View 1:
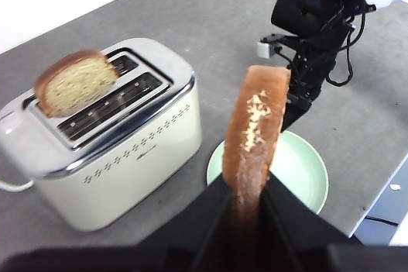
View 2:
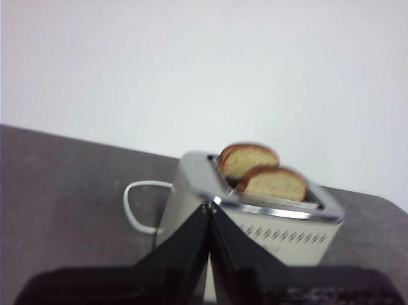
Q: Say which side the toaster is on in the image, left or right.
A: right
